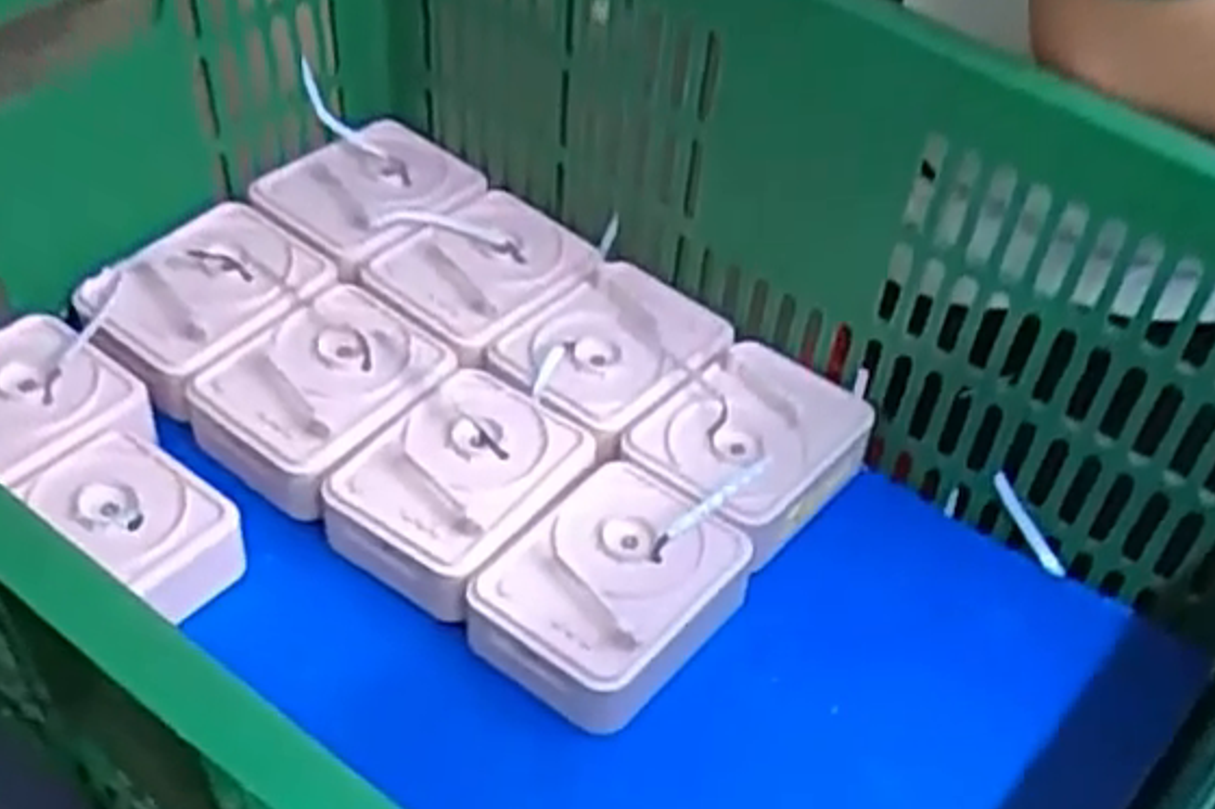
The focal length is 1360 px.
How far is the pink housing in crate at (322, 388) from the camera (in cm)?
74.8
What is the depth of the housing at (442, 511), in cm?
71.3
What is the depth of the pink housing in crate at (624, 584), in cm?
67.7
